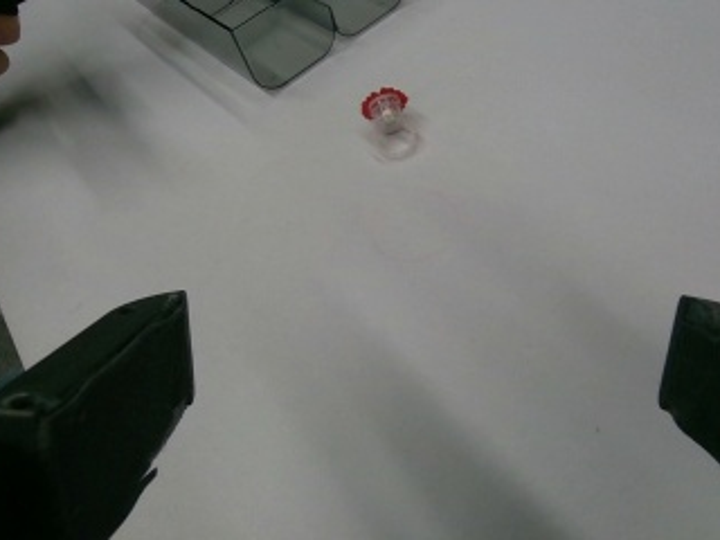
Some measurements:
(1) In terms of distance to the camera, which is greater: pixel 520,415 or pixel 284,61?
Solution: I'd go with pixel 284,61.
(2) Need the farther of pixel 592,471 and pixel 334,421 from the camera.
Solution: Pixel 334,421 is deeper.
(3) What's the depth of pixel 430,394 in this frame in mm?
Solution: About 169 mm from the camera.
(4) Which is at a greater distance from the camera, pixel 664,430 or pixel 370,271?
Solution: Farther: pixel 370,271
